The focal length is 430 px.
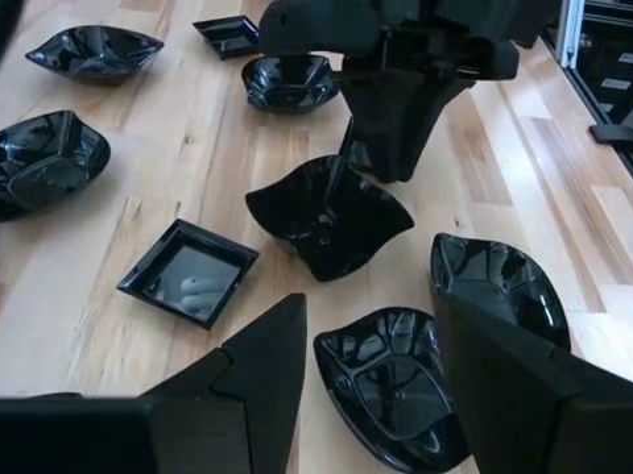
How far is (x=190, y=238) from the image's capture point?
11.32 inches

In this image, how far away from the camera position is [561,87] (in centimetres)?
49.2

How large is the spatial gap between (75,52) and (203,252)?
24.5 centimetres

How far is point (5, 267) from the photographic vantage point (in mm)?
271

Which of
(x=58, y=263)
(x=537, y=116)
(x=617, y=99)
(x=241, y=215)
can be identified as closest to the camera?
(x=58, y=263)

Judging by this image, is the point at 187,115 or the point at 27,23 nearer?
the point at 187,115

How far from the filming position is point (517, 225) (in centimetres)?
34.1

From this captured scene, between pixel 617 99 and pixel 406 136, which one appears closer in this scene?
pixel 406 136

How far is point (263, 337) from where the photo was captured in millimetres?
78

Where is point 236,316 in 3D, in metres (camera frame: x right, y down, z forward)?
(-0.049, 0.049, 0.267)

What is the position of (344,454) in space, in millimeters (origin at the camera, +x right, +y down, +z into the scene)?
(15, 115, 223)

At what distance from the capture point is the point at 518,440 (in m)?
0.067

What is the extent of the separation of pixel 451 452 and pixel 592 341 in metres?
0.136

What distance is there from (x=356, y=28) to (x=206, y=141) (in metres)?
0.173

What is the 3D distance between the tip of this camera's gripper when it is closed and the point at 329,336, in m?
0.135

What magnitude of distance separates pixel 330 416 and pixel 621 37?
2.216 ft

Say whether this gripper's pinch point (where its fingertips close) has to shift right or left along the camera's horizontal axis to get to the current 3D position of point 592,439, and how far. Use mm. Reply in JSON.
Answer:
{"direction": "right", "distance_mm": 19}

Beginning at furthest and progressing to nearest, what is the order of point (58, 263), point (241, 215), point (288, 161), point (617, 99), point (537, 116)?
point (617, 99)
point (537, 116)
point (288, 161)
point (241, 215)
point (58, 263)

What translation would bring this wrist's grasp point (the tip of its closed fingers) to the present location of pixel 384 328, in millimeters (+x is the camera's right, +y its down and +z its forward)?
(24, 32, 131)

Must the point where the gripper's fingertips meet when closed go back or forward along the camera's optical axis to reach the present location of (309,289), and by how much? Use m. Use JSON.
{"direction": "forward", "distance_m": 0.175}

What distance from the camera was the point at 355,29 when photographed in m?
0.242

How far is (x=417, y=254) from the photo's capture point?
312 mm

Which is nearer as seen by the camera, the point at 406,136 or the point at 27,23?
the point at 406,136

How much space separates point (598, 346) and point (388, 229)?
0.534 feet

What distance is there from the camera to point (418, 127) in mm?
291

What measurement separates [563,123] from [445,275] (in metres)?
0.284

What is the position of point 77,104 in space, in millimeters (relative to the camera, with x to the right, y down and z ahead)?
(-206, -114, 375)
